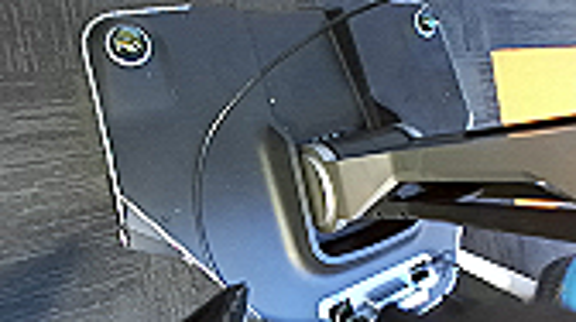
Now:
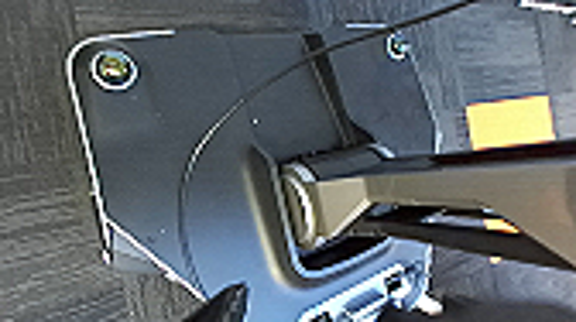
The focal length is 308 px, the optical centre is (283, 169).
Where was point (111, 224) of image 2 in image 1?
[125, 201]
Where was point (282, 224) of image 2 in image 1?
[302, 208]
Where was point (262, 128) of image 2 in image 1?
[279, 107]
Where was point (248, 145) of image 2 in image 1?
[265, 125]
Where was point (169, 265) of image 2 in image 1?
[183, 244]
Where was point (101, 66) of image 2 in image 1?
[115, 42]
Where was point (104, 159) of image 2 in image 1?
[118, 135]
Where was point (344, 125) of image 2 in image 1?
[368, 104]
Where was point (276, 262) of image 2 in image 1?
[294, 246]
